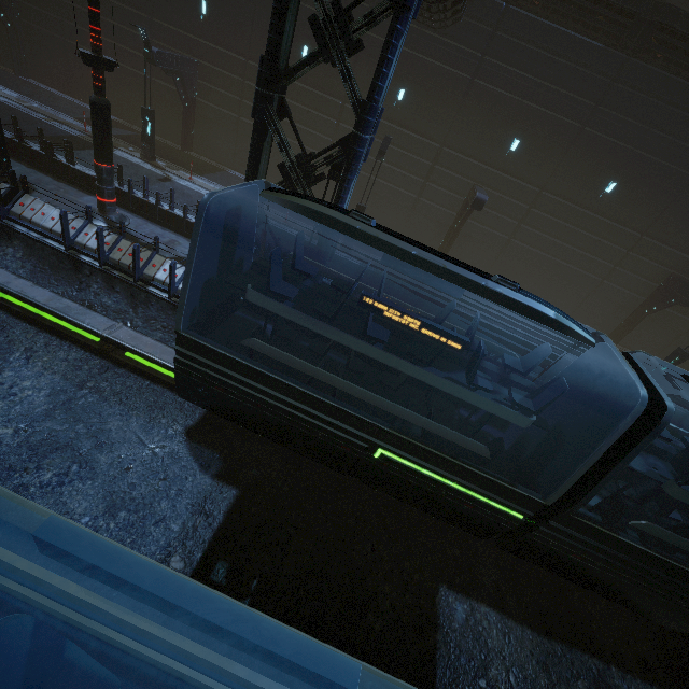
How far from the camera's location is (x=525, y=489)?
22.0 ft

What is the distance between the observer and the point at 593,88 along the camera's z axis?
53.4 ft

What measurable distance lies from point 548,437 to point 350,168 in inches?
306

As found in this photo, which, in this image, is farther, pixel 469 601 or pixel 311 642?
pixel 469 601

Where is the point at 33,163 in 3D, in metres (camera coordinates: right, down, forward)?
(-12.62, -7.37, 14.00)

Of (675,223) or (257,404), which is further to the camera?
(675,223)

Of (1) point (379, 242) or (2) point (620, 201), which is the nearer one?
(1) point (379, 242)

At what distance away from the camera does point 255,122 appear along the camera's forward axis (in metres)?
8.71

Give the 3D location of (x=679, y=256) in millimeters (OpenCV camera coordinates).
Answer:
(18298, -4787, 18797)

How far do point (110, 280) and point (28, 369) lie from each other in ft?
11.3

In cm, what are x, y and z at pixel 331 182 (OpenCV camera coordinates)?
(-85, -1021, 2170)

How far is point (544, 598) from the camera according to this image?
8547 millimetres

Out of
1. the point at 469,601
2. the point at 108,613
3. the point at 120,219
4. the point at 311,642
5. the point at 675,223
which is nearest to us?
the point at 311,642

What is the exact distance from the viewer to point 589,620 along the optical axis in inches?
334

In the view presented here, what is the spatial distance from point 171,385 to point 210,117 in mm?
19625

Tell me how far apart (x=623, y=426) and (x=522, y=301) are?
261 centimetres

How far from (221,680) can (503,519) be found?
5961 mm

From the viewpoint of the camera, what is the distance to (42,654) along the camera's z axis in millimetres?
1963

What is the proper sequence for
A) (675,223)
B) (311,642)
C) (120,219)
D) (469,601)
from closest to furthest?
(311,642), (469,601), (120,219), (675,223)

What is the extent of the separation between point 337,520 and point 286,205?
23.2 ft

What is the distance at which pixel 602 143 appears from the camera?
17.2m

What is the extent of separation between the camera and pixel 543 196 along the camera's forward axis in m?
19.0

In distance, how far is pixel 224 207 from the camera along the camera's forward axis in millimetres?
6254
